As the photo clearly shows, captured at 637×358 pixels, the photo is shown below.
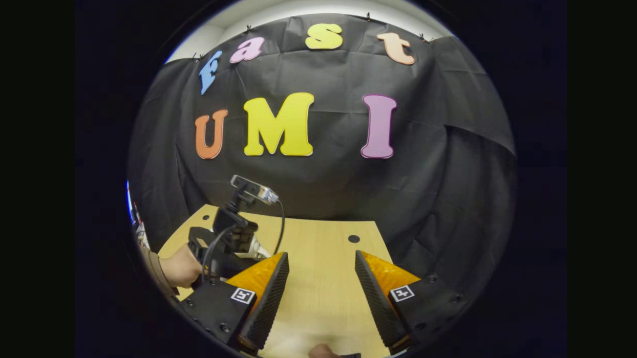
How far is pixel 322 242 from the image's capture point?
69.7cm

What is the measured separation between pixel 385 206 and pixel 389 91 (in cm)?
67.9

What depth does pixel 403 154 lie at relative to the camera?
30.11 inches

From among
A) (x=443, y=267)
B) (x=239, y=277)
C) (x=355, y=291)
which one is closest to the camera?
(x=239, y=277)

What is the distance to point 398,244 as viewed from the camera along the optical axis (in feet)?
2.993

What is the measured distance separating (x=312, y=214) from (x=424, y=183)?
25.22 inches

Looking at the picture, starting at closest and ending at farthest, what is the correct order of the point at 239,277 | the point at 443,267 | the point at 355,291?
the point at 239,277
the point at 355,291
the point at 443,267

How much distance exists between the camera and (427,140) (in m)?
0.740

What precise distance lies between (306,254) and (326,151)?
52.3cm

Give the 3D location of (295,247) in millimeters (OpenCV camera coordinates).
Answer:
(-100, 330, 664)

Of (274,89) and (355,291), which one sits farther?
(274,89)

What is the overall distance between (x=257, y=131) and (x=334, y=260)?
0.760 m

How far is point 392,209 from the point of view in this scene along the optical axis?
0.844m

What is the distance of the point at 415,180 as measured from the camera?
2.606 feet

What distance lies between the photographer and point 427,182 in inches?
30.59

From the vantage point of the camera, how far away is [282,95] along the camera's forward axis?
0.721 meters

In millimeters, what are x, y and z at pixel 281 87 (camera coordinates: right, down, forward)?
(-180, -520, 710)

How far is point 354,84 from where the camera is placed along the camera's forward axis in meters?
0.680

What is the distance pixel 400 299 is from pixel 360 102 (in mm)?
819

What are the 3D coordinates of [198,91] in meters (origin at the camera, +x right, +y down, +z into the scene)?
(-0.805, -0.714, 0.773)

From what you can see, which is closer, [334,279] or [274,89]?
[334,279]

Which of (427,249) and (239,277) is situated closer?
(239,277)

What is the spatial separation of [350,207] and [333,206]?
0.302 ft
